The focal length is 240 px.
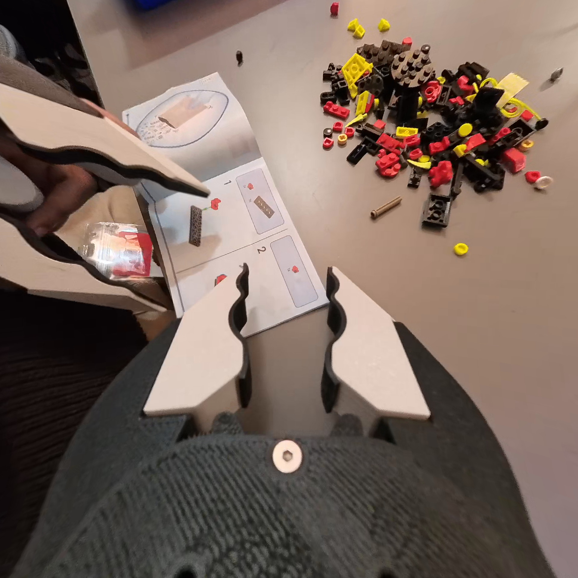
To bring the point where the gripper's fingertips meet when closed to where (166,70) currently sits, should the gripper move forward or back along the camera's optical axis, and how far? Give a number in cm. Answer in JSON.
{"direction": "forward", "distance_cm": 9.6}

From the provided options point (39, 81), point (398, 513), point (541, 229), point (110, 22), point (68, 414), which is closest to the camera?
point (398, 513)

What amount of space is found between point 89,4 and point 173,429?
0.497 m

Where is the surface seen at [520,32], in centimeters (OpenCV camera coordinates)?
(20.7, -23.0, 21.7)

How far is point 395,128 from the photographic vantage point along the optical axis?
7.98 inches

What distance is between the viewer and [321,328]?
0.164m

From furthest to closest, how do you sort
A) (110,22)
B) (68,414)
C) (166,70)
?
(110,22), (166,70), (68,414)

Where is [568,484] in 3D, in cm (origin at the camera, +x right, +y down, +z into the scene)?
(14.8, 10.4, 12.8)

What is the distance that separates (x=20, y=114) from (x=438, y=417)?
8.25 inches

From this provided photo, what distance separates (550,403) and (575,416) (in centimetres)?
1.3

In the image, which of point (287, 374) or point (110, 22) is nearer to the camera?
point (287, 374)

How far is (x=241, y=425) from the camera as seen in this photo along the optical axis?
0.499 ft

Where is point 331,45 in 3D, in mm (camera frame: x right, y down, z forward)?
(42, -237, 236)

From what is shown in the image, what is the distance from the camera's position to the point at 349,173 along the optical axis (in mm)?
195

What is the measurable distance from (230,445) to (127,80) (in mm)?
354

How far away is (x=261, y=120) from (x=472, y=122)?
169mm

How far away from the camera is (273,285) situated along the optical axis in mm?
175

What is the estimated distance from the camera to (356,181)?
19.2 cm

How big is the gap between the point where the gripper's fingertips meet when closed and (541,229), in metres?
0.177

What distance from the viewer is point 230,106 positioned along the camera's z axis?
0.216m

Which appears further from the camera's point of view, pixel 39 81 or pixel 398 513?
pixel 39 81

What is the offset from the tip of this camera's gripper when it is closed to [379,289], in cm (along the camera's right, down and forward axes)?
(6.3, 1.5, 1.5)

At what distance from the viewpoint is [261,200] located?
196mm

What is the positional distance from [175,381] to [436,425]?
70 millimetres

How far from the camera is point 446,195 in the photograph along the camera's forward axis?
182 millimetres

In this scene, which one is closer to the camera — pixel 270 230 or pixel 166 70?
pixel 270 230

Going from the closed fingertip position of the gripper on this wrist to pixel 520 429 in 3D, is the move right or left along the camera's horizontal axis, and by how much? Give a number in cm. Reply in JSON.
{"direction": "right", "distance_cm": 13.1}
